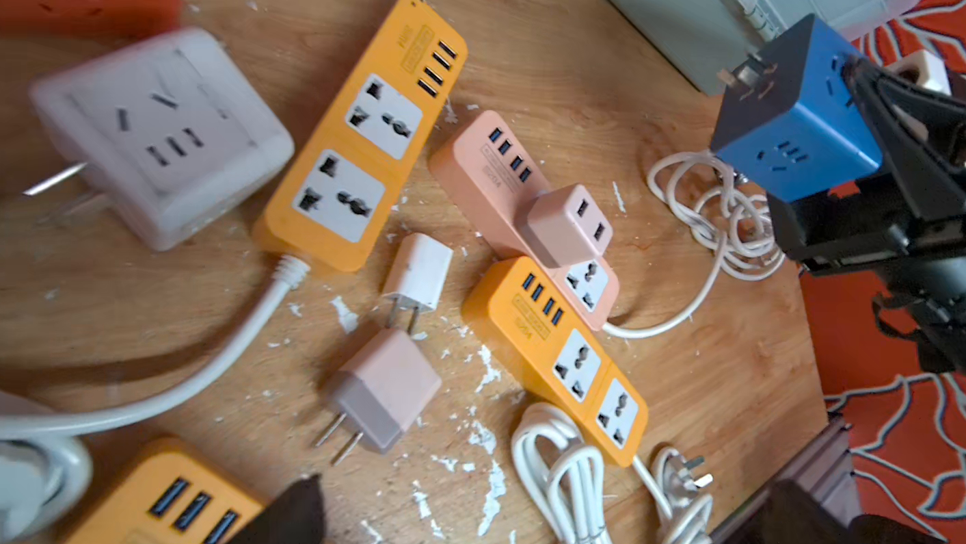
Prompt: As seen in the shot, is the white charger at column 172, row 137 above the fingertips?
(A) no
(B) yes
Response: (B)

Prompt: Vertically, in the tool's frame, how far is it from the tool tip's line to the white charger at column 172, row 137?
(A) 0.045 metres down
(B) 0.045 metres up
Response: (B)

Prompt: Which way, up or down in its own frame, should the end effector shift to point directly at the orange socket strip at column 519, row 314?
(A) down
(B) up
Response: (A)

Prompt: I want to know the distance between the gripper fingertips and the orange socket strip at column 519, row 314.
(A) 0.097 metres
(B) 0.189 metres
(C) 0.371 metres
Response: (B)

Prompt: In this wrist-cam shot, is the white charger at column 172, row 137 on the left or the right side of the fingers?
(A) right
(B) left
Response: (B)

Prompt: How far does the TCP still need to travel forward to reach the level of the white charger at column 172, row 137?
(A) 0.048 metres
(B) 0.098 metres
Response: (B)

